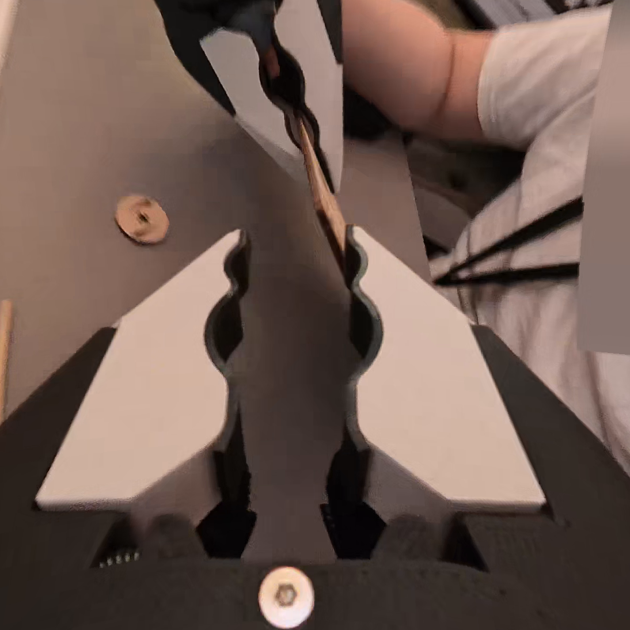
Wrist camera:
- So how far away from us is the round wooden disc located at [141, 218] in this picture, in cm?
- 27.6cm
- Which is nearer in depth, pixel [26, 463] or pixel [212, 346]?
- Pixel [26, 463]
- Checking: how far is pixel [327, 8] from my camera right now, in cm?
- 22.3cm
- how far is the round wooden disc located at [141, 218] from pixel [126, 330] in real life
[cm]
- 20.5cm
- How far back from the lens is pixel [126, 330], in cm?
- 9.3cm
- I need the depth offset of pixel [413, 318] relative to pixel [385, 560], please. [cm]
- 3.7cm
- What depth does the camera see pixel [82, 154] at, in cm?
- 26.8cm
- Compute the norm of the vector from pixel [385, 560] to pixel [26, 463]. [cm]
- 5.3cm
